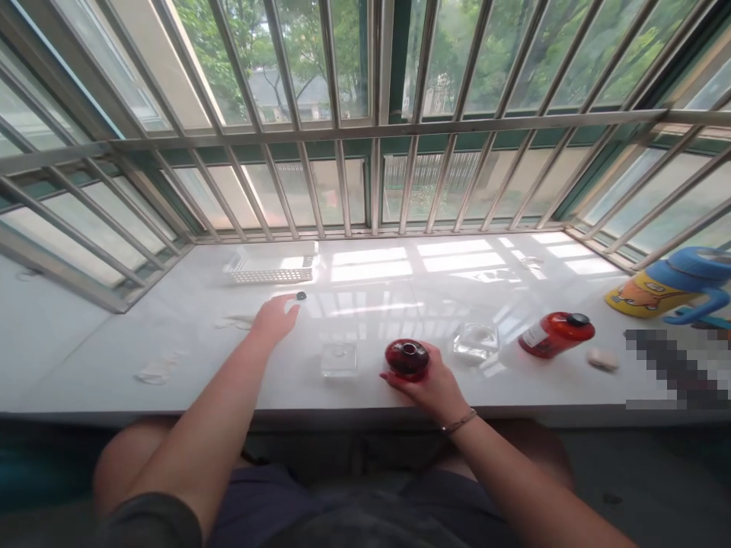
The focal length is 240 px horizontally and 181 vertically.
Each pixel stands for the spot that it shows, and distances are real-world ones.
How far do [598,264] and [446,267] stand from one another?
18.41 inches

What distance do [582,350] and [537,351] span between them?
0.089 metres

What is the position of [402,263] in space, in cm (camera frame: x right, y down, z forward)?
(11.7, -4.5, 75.2)

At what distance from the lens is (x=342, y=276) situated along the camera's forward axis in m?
0.719

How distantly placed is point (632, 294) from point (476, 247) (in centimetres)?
38.3

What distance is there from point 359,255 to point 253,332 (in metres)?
0.459

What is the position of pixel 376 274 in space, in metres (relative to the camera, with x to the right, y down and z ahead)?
(0.031, 0.000, 0.721)

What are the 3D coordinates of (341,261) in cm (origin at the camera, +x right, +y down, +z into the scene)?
(-7.8, -5.3, 76.6)

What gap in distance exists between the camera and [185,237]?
86.4cm

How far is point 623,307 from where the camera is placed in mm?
591

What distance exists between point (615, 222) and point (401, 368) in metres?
0.897

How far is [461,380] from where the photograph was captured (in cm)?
51.7

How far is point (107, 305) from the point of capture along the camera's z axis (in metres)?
0.601

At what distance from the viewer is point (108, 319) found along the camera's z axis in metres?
0.583

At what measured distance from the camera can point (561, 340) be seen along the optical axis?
1.484ft

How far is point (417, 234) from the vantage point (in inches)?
34.24

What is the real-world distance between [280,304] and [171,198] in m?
0.678

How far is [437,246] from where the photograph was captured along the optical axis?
813 mm
